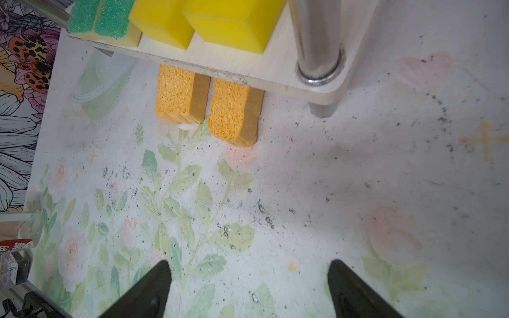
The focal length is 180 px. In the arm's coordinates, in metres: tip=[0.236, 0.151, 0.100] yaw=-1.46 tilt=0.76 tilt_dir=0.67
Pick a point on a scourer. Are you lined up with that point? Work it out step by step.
Scourer: pixel (236, 108)
Where the gripper would land if it went straight down: (289, 236)
Error right in the image ≈ -0.045 m
Error up in the image ≈ 0.122 m
Image right, in the arm's axes = (cos(yaw), sin(yaw)) = (cos(-1.46), sin(-1.46)) = (0.111, -0.994)
Image up, in the arm's axes = (-sin(yaw), cos(yaw)) = (0.994, 0.111)
Move = error right × image right + error up × image up = -0.045 × (0.111, -0.994) + 0.122 × (0.994, 0.111) = (0.116, 0.058) m
New position = tip + move = (0.236, 0.151) + (0.116, 0.058) = (0.352, 0.209) m
Distance to move = √(0.116² + 0.058²) = 0.130 m
Lined up (within 0.02 m)? 0.130 ≥ 0.02, so no
